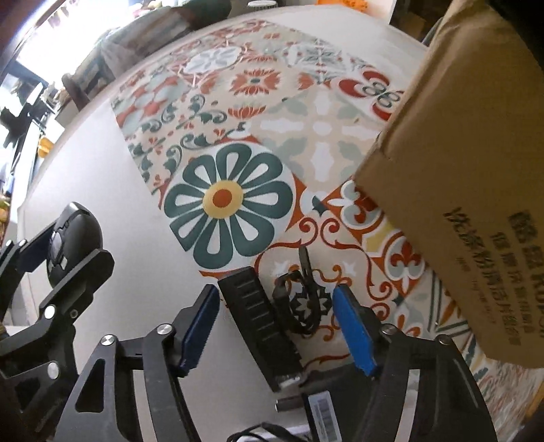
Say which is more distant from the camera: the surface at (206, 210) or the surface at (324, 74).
the surface at (324, 74)
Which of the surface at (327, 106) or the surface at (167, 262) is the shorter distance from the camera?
the surface at (167, 262)
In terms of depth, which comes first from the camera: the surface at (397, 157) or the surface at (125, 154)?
the surface at (397, 157)
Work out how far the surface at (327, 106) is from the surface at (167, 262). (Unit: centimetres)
18.4 cm
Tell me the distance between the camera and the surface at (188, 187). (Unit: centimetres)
14.4 cm
